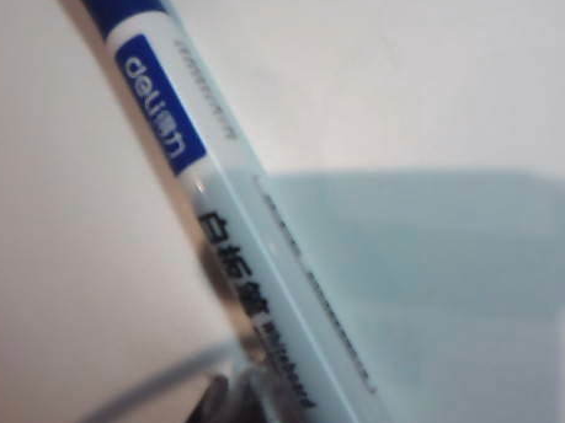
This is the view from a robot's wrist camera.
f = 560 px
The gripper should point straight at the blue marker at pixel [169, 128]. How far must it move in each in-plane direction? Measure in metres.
left 0.014, up 0.031
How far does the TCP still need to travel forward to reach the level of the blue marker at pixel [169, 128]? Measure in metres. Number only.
0.033
